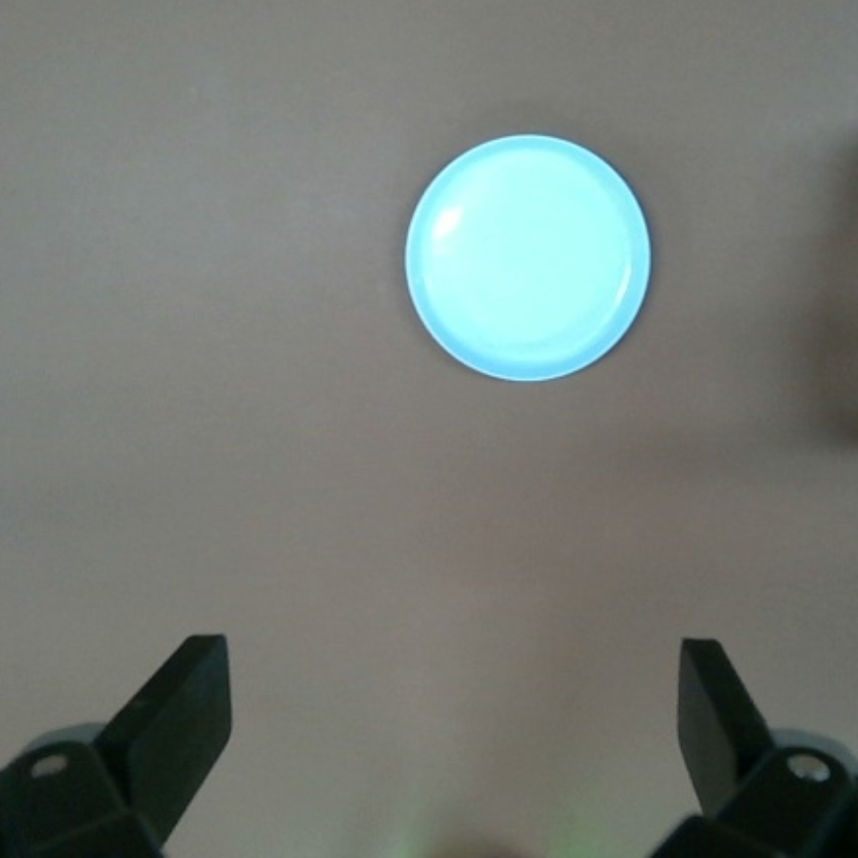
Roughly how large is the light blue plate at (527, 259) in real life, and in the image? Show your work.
Real size ≈ 18.7 cm
Opposite edges: (527, 135), (527, 381)
Size in pixels = 381 - 135 = 246 px
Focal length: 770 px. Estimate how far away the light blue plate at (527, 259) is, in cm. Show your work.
Distance = focal length · real size / size in pixels = 770 · 18.7 / 246 = 58.5 cm
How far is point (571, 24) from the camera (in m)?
0.571
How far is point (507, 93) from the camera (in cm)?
58.1
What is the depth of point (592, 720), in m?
0.675
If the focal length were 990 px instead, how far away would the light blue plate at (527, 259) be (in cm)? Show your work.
Distance = focal length · real size / size in pixels = 990 · 18.7 / 246 = 75.3 cm
